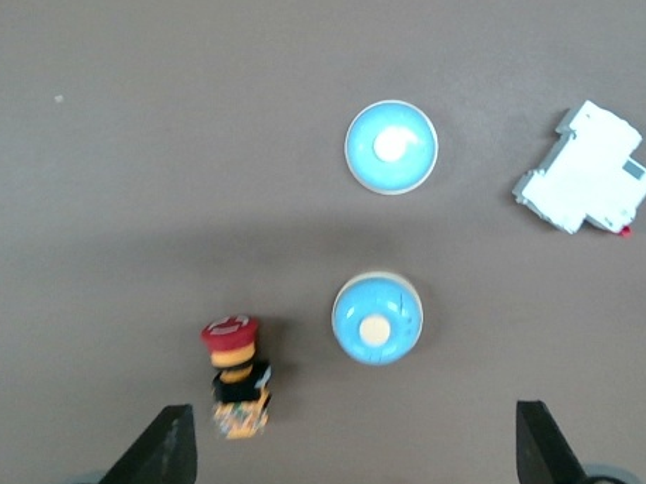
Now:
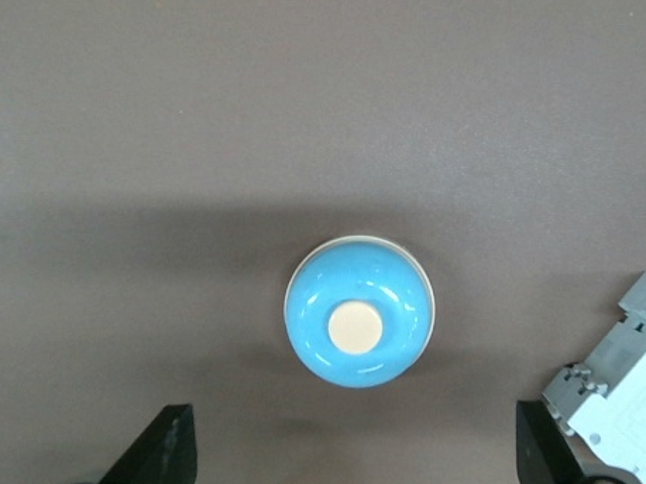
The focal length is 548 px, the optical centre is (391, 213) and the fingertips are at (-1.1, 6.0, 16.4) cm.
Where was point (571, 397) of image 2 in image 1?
[525, 182]
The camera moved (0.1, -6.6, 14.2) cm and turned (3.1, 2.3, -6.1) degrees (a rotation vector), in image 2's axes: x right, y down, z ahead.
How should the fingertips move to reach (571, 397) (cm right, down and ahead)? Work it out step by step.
Match in image 1: (525, 182)
Lens distortion: small
With the camera's turn undone = (525, 182) rotated by (-3.1, -2.3, 6.1) degrees = (503, 225)
Shift in y = 225 - 397 = -172 px
Pixels from centre = 225 - 213 = 12 px
Depth = (focal length * move down - pixels from centre * move ahead) / shift = (548 * (-6.6) - 12 * 14.2) / (-172) = (-3616.8 - 170.4) / (-172) = -3787.2 / (-172) = 22.0 cm
Right of the camera = (x - centre x) * depth / focal length = (571 - 391) * 22.0 / 548 = 7.2 cm
Down from the camera = (y - centre y) * depth / focal length = (397 - 213) * 22.0 / 548 = 7.4 cm
From the fingertips = (right, down, depth) - fingertips = (7.2, 7.4, 22.0) - (-1.1, 6.0, 16.4) = (8.3, 1.4, 5.6) cm
If I closed now, would that point be between the fingertips? no
